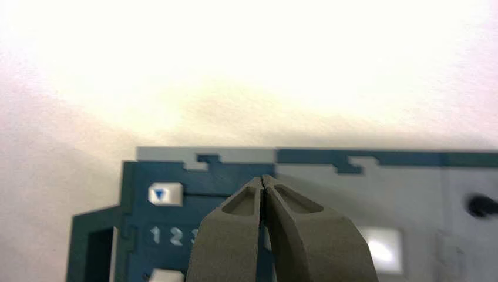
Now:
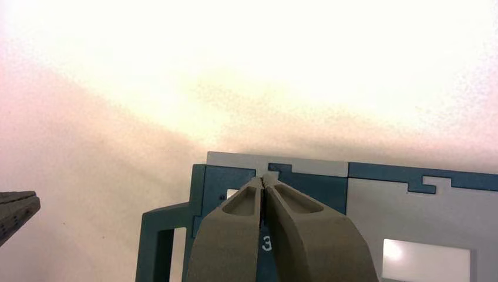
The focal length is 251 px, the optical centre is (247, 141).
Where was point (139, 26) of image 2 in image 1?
[89, 33]
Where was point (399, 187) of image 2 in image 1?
[325, 169]
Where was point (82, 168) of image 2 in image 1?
[33, 179]
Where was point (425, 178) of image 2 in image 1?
[350, 158]
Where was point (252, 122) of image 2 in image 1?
[201, 121]
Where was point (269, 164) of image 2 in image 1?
[198, 156]
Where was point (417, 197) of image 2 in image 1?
[344, 177]
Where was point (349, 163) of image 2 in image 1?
[277, 150]
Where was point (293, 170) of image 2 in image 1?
[222, 160]
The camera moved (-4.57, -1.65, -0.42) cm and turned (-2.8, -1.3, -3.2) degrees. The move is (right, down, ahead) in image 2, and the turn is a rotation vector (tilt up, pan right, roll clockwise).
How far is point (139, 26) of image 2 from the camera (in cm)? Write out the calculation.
Match in image 1: (89, 33)
Lens distortion: small
With the camera's turn undone = (89, 33) rotated by (2.8, 1.3, 3.2) degrees = (100, 11)
Parallax in x = 100 − 139 = -39 px
Pixels from centre = 100 − 247 = -147 px
Depth = (focal length × move right − pixels from centre × move ahead) / parallax = (251 × (-4.57) − (-147) × (-0.42)) / (-39) = (-1147.07 − 61.74) / (-39) = -1208.81 / (-39) = 31.0 cm
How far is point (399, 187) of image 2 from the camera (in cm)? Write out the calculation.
Match in image 1: (325, 169)
Lens distortion: small
With the camera's turn undone = (325, 169) rotated by (2.8, 1.3, 3.2) degrees = (330, 161)
Parallax in x = 330 − 399 = -69 px
Pixels from centre = 330 − 247 = 83 px
Depth = (focal length × move right − pixels from centre × move ahead) / parallax = (251 × (-4.57) − 83 × (-0.42)) / (-69) = (-1147.07 − (-34.86)) / (-69) = -1112.21 / (-69) = 16.1 cm
